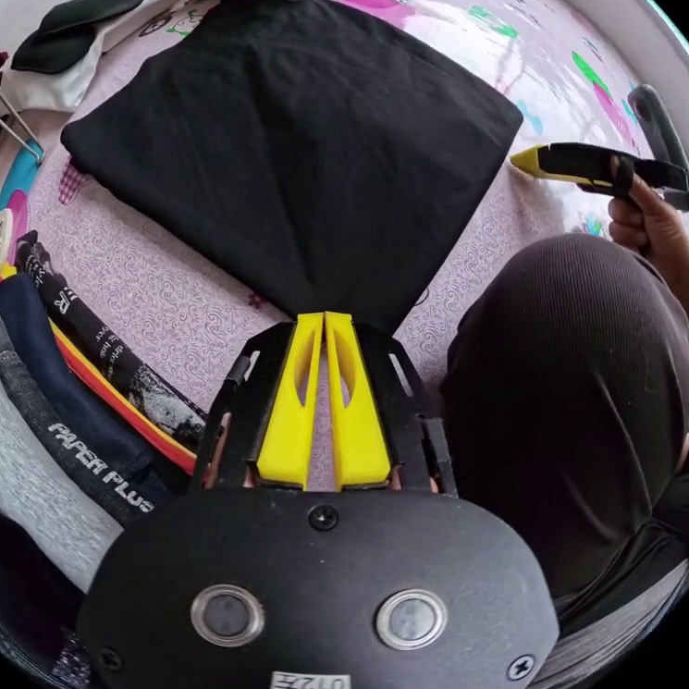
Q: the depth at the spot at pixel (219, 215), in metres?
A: 0.174
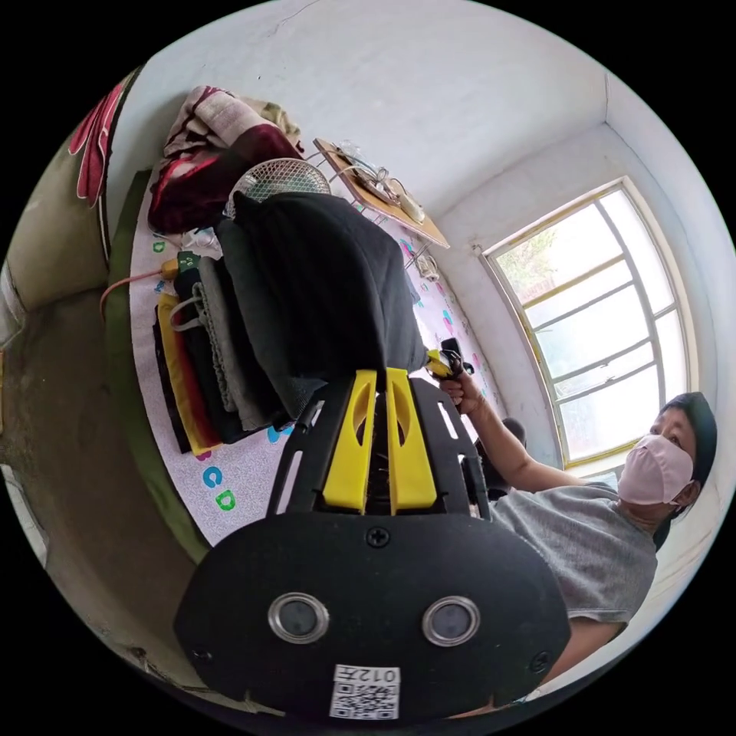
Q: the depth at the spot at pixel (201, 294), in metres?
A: 0.250
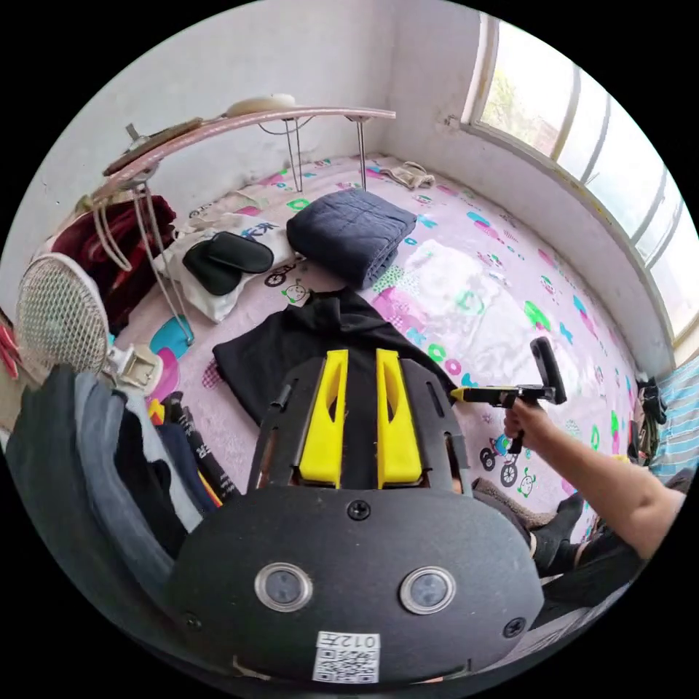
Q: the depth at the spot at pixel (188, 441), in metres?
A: 0.272
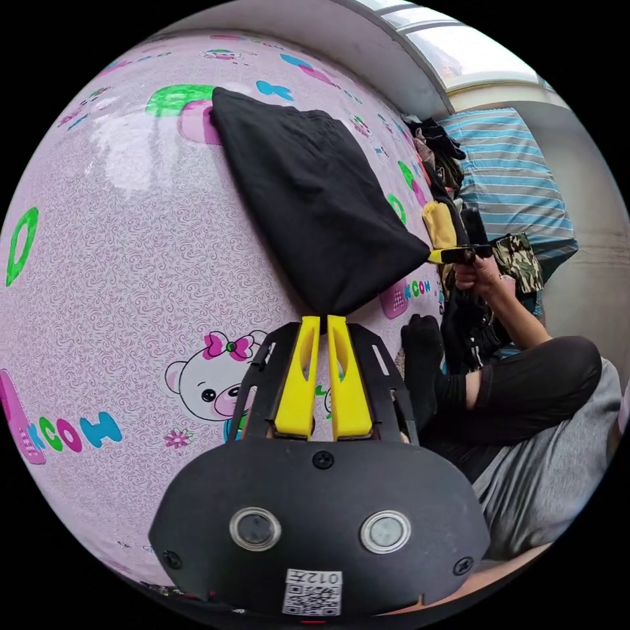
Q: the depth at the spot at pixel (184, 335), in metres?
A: 0.146
